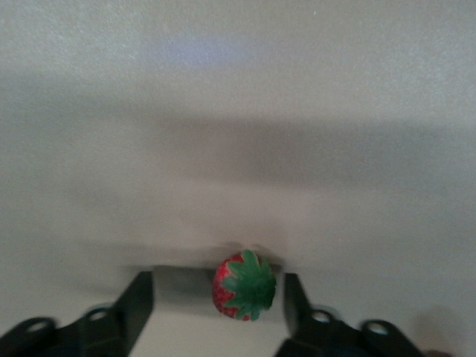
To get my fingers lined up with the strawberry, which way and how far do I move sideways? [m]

Right: 0.012 m

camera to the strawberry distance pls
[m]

0.138 m

